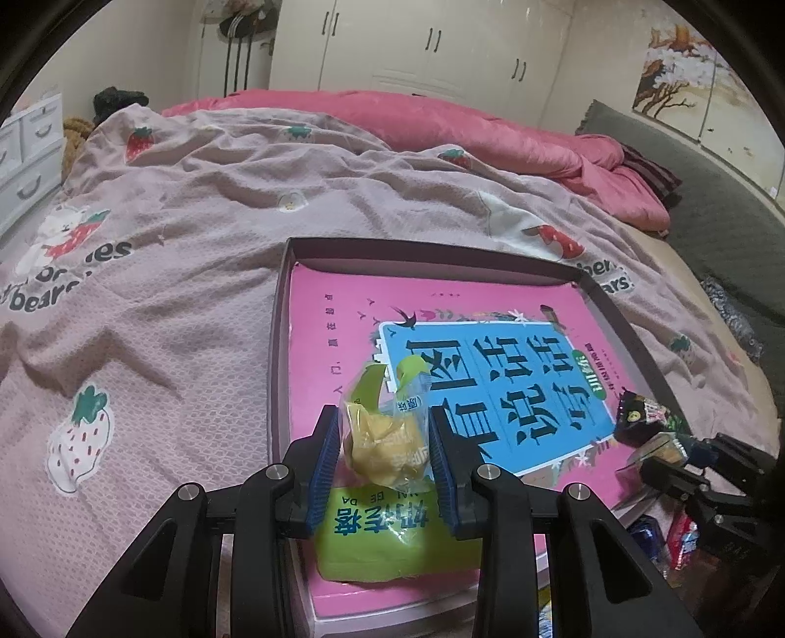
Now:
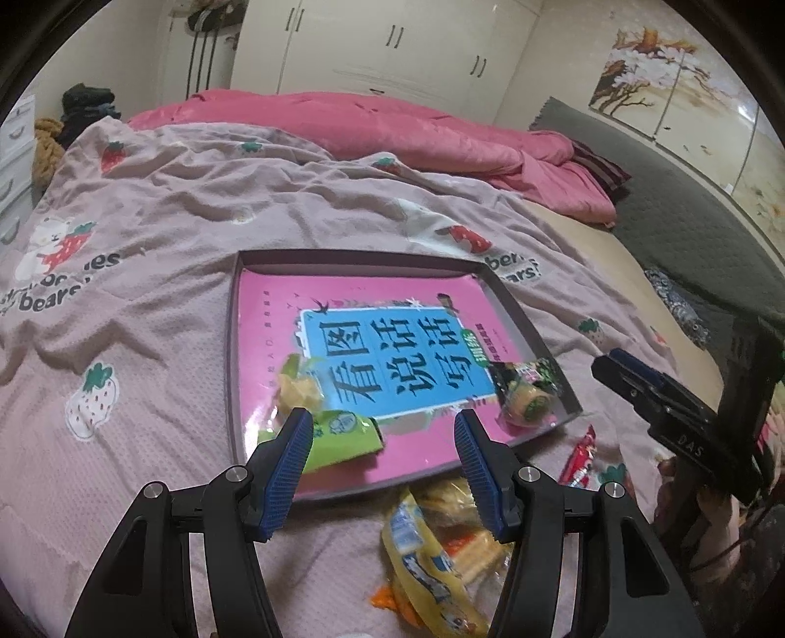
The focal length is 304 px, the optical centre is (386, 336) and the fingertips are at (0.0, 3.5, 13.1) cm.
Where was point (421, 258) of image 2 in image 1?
[519, 260]
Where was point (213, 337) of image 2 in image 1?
[250, 359]
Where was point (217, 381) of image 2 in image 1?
[255, 427]
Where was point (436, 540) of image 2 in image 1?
out of view
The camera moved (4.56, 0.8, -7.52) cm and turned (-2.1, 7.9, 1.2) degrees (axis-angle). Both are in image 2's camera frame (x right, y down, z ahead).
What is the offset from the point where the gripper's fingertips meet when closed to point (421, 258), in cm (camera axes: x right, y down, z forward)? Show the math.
In image 1: (519, 260)
Lens distortion: too large to triangulate
Estimated depth ~ 34.4 cm
Right of the camera ~ 4.1 cm
Down from the camera ~ -9.0 cm
From the fingertips = (right, down, depth) - fingertips = (4.1, -9.0, 34.4) - (0.0, 3.5, 13.1) = (4.1, -12.5, 21.3) cm
Between the fingers? no
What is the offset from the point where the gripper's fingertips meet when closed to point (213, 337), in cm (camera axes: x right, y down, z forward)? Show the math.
In image 1: (250, 359)
Lens distortion: too large to triangulate
Estimated depth ~ 22.0 cm
Right of the camera ~ -14.1 cm
Down from the camera ~ 0.1 cm
From the fingertips = (right, down, depth) - fingertips = (-14.1, 0.1, 22.0) - (0.0, 3.5, 13.1) = (-14.1, -3.4, 8.9) cm
Between the fingers? no
